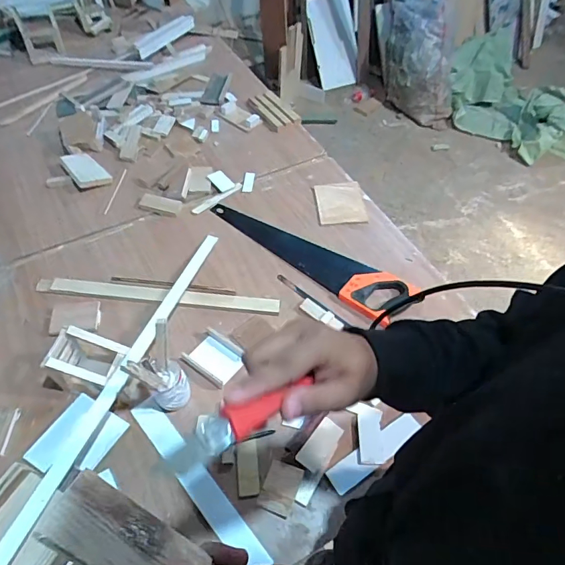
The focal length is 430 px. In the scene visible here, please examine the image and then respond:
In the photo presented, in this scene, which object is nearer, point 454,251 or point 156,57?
point 156,57

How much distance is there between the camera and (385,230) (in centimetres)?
100.5

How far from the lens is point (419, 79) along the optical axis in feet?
7.806

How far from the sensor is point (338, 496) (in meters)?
0.672

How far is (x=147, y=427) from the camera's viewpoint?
2.379 feet

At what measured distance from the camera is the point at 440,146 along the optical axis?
238.1 cm

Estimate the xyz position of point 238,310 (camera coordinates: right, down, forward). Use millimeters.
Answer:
(-88, 58, 866)

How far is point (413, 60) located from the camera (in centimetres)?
233.9

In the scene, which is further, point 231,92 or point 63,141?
point 231,92

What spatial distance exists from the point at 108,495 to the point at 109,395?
20.51 inches

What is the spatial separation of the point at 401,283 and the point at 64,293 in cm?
70.0

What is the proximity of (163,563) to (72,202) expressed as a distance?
1.024m

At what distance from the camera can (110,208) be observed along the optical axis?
104.1 centimetres

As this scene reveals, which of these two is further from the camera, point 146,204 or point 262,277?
point 146,204

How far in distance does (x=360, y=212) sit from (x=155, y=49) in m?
0.942

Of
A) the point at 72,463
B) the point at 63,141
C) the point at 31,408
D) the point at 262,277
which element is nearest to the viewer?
the point at 72,463

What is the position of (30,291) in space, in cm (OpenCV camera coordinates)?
(-52.1, 1.9, 89.4)

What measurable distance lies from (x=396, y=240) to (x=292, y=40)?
6.068ft

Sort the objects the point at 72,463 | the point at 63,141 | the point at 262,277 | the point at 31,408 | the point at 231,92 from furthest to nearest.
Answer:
the point at 231,92 → the point at 63,141 → the point at 262,277 → the point at 31,408 → the point at 72,463

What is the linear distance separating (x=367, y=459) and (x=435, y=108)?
2328mm

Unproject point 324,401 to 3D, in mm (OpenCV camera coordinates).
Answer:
(31, 86, 303)

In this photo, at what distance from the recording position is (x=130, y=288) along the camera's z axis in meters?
0.893

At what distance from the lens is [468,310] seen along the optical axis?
34.87 inches
